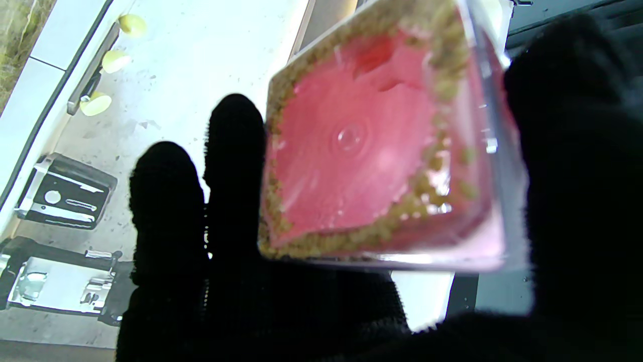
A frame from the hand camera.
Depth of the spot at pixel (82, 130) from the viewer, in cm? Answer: About 45.0 cm from the camera.
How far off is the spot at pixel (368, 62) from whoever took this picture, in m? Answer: Close to 0.068 m.
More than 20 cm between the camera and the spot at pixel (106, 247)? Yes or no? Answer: Yes.
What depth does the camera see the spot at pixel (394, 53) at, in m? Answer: Maybe 0.064 m.
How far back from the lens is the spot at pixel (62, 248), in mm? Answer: Its depth is about 438 mm.
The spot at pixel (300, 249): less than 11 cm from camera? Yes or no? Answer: Yes.
